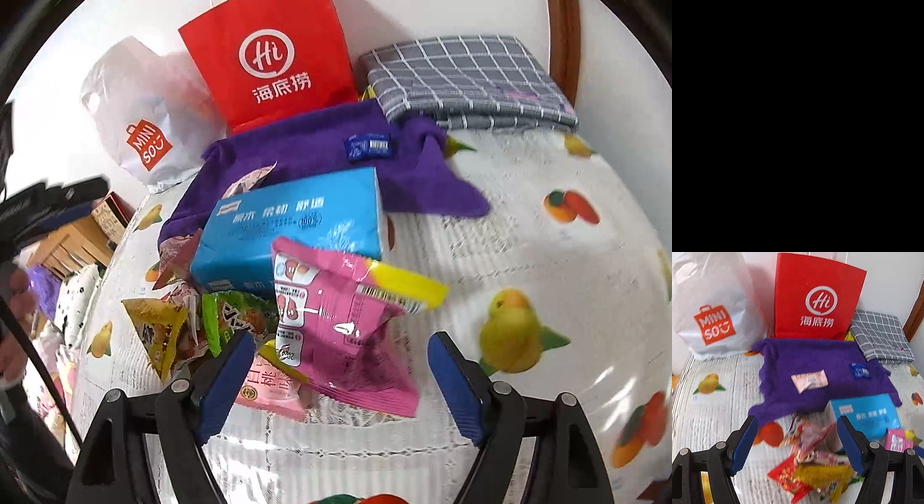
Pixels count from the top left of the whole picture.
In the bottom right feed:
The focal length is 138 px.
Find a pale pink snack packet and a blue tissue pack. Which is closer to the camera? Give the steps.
Pale pink snack packet: at (810, 380), depth ≈ 30.4 cm
Blue tissue pack: at (866, 414), depth ≈ 22.3 cm
Compare the depths: 22.3 < 30.4
Closer: blue tissue pack
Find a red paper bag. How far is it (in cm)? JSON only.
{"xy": [815, 300], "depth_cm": 30.1}
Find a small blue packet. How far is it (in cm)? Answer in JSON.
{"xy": [859, 371], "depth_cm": 35.3}
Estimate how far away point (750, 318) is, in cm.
28.8
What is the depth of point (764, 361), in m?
0.315
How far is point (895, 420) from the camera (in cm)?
22.0
